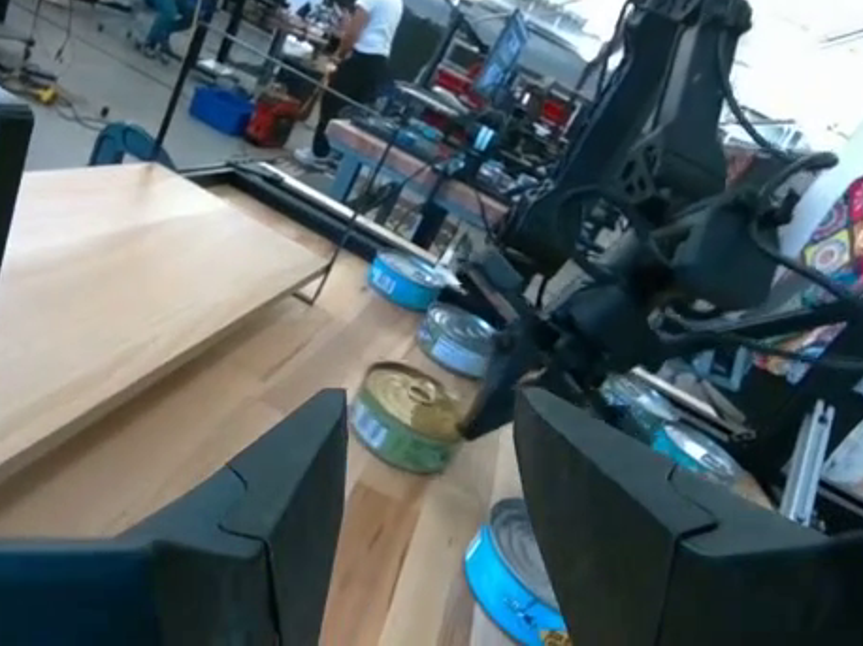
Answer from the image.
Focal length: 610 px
To fit around the tin at column 406, row 417, the fingers should spread 7.7cm.
Along the camera's viewing axis, the tin at column 406, row 417 is 39.9cm out.
